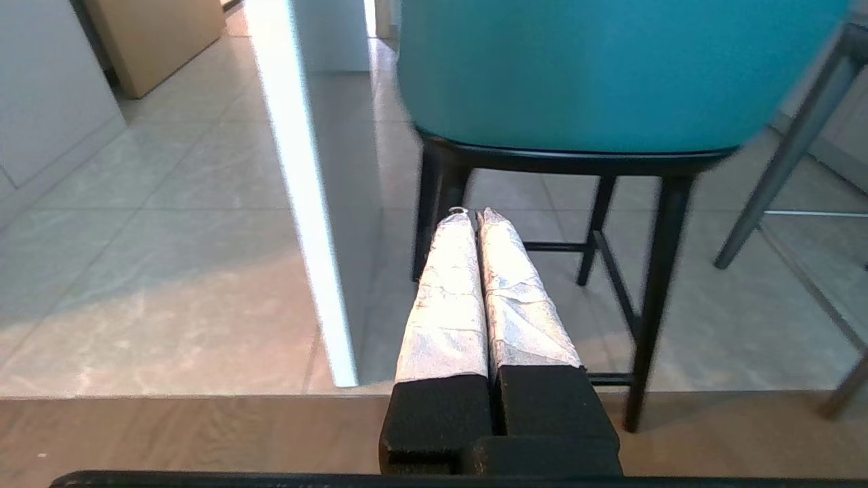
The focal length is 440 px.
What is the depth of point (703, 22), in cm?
31.9
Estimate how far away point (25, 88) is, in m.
1.24
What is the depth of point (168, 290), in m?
1.01
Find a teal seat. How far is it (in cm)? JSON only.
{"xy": [556, 75], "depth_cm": 35.3}
